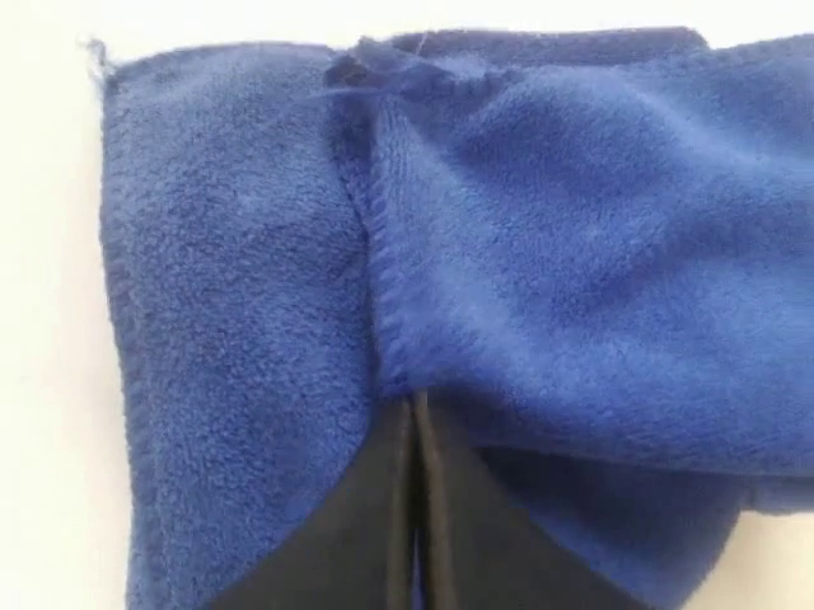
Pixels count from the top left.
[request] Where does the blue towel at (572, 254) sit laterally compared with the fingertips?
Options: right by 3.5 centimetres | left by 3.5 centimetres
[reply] right by 3.5 centimetres
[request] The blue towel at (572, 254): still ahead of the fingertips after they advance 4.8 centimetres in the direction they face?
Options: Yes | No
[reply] No
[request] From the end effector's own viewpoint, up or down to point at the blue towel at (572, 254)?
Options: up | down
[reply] up
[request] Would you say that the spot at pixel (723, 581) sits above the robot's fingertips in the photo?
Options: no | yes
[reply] no
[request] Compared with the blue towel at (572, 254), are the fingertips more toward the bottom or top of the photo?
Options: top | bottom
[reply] bottom
